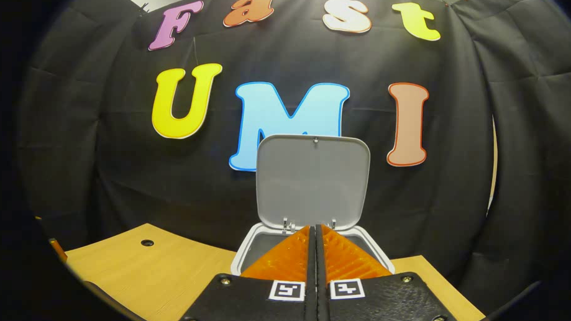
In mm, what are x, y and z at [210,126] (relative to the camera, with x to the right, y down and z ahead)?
(-248, -117, 606)

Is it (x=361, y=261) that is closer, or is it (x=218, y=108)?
(x=361, y=261)

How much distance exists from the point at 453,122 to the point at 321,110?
46.5cm

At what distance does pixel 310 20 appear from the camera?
54.6 cm

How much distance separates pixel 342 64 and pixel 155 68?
0.762 meters

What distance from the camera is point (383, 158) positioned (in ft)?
1.785

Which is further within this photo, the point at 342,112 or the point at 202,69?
the point at 202,69

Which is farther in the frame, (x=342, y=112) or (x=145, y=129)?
(x=145, y=129)

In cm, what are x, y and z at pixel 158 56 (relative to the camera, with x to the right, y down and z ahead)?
(-58.9, -48.6, 62.7)

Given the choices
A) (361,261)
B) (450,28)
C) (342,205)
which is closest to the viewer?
(361,261)

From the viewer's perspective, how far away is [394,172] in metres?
0.545

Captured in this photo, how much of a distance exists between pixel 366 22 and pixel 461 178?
2.403 feet

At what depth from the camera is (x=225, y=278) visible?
0.073 m

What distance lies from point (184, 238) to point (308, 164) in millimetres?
701

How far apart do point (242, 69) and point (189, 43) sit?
1.078ft

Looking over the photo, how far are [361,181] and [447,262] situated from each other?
2.268 feet

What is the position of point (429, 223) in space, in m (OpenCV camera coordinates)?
(0.502, 0.280, 0.542)

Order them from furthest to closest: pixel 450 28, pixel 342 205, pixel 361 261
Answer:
pixel 450 28 > pixel 342 205 > pixel 361 261

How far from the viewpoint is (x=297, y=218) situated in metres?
0.344

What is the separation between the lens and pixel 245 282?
0.072 m

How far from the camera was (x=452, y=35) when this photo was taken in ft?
1.367

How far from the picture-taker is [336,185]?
1.061 ft

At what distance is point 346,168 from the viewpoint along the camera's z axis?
0.313 m
